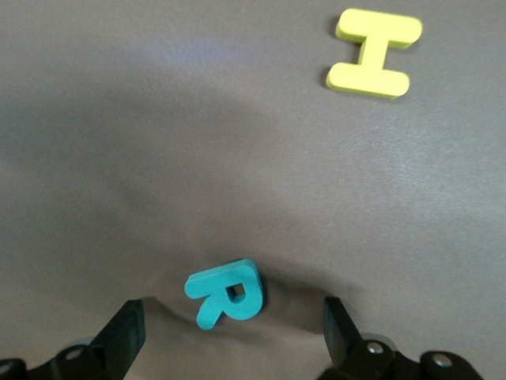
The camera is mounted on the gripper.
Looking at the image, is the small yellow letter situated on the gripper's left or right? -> I'd say right.
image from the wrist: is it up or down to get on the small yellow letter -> Up in the wrist-cam view.
